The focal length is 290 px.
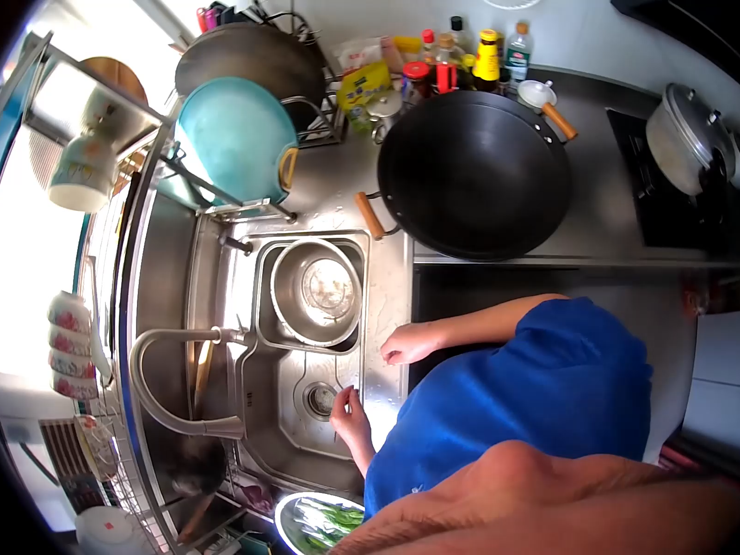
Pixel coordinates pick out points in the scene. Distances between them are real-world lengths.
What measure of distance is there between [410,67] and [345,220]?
1.410ft

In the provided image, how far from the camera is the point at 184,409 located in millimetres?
589

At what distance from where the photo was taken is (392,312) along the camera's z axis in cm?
63.0

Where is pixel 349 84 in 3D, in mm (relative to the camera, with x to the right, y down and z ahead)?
(-60, -462, 569)

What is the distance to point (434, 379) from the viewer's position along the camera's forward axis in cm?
33.7

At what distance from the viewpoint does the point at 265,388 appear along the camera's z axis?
0.82m

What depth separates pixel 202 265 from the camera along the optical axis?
0.70m

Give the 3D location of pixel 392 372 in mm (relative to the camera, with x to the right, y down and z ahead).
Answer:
(48, 213, 610)

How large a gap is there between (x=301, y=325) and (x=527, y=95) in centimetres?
85.9

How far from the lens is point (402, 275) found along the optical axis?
0.63 metres

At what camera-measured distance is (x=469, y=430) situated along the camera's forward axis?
22.0 cm

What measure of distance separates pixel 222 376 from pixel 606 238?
118.9cm

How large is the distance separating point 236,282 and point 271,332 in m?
0.18

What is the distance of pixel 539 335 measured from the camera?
242 mm

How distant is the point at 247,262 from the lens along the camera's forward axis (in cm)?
77.2

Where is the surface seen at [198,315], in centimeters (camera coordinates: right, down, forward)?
(-48.3, 11.2, 69.0)
